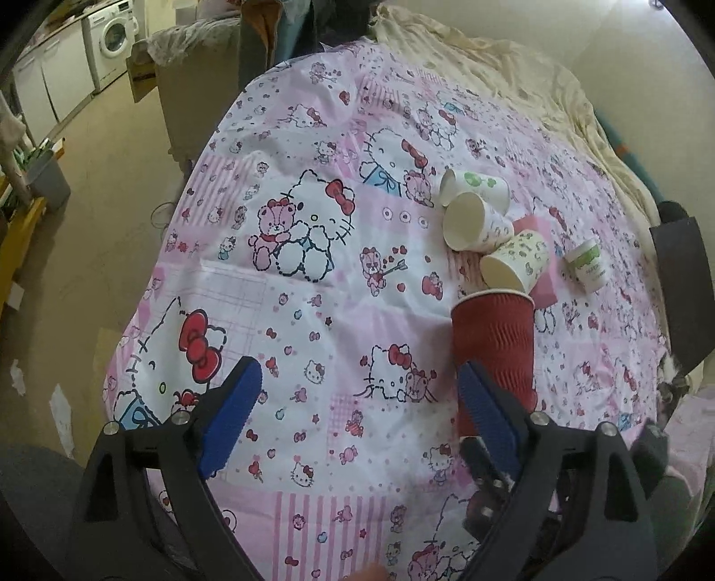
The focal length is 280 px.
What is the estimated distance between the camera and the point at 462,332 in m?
0.229

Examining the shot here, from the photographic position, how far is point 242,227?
24.0 cm

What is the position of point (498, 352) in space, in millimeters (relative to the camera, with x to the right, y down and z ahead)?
(113, 54, 199)

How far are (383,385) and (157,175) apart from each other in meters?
1.162

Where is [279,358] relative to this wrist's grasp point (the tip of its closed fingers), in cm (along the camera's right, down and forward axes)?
(-6.2, 2.1, 7.2)

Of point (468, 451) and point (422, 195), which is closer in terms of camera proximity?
point (468, 451)

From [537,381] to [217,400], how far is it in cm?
33.1

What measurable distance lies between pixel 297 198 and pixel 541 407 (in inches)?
14.49

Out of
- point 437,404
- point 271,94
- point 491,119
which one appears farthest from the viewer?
point 491,119

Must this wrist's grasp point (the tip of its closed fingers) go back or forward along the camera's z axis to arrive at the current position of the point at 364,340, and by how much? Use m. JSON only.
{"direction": "forward", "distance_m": 0.103}

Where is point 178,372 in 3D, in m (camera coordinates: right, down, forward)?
(-0.137, 0.065, 0.168)

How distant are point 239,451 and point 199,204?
0.808 ft

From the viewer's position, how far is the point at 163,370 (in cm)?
17.1

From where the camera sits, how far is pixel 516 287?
25.2 cm

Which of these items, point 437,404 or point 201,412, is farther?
point 437,404

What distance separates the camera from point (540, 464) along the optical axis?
0.049 meters

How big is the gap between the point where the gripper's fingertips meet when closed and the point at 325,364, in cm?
9.1

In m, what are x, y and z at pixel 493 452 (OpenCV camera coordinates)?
(0.045, 0.055, 0.072)

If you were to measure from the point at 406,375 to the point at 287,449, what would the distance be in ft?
0.396

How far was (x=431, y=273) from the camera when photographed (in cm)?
29.0

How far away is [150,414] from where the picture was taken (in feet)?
0.482

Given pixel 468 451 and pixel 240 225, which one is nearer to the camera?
pixel 468 451

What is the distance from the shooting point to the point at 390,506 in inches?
6.36

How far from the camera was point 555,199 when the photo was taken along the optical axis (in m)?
0.455

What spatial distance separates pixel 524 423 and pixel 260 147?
35.1 centimetres

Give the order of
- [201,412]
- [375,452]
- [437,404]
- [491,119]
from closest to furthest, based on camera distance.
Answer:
[201,412], [375,452], [437,404], [491,119]

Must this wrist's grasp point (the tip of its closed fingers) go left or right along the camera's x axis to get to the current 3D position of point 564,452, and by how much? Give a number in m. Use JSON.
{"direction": "right", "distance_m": 0.058}
